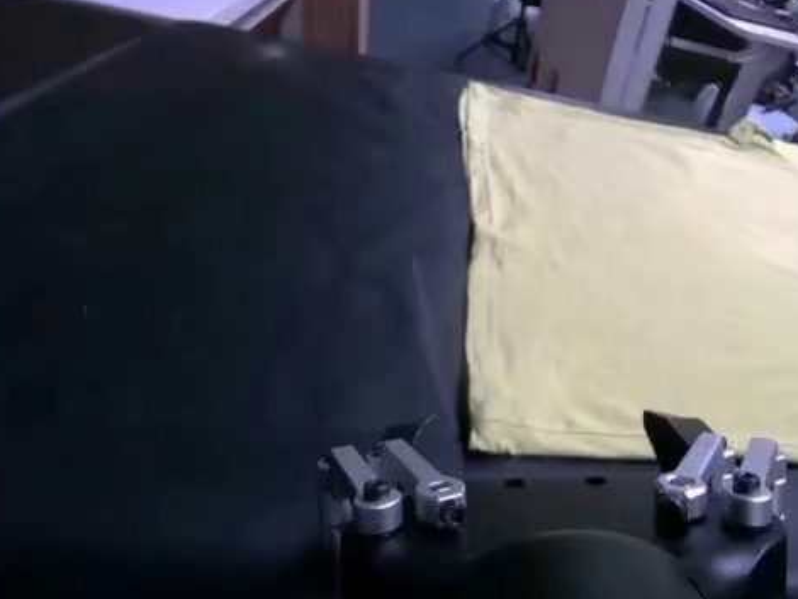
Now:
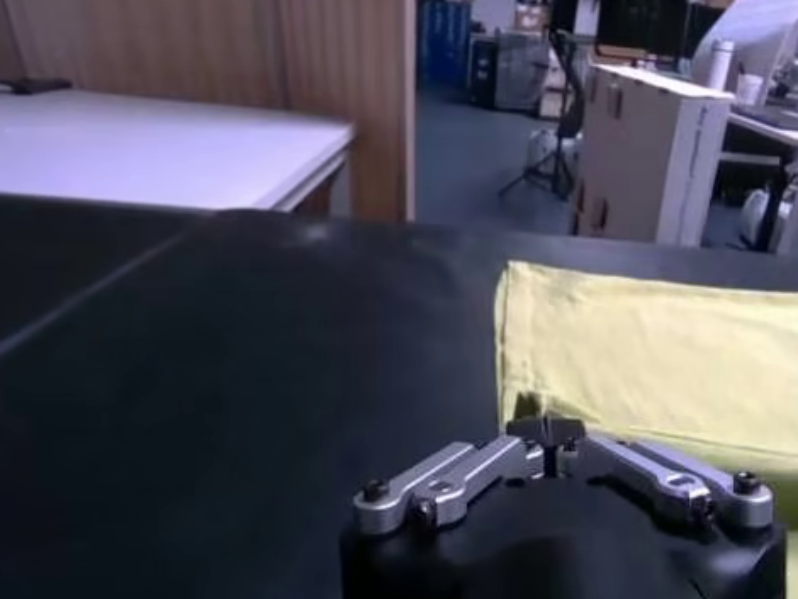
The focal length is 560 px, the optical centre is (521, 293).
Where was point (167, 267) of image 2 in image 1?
[137, 63]
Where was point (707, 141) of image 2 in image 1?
[655, 18]
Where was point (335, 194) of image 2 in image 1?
[286, 28]
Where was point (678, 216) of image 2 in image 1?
[620, 91]
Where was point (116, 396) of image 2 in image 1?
[116, 153]
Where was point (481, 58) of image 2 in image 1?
out of view
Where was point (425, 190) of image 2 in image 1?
[378, 44]
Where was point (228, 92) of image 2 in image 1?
out of view
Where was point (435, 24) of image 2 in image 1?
out of view
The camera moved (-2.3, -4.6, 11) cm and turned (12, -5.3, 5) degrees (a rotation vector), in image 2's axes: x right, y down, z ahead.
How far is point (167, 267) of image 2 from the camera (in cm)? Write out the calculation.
Match in image 1: (137, 63)
Lens distortion: small
With the camera's turn undone = (137, 63) rotated by (-12, 5.3, -5) degrees = (215, 227)
Parallax in x = 215 - 167 = 48 px
Pixels from centre = 215 - 521 = -306 px
Depth = (focal length * move right - pixels from centre * move ahead) / parallax = (560 * (-2.3) - (-306) * 11) / 48 = (-1288 - (-3366)) / 48 = 2078 / 48 = 43.3 cm
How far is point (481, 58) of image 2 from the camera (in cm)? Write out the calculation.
Match in image 1: out of view, so can't triangulate
Depth by eye ≈ 589.7 cm
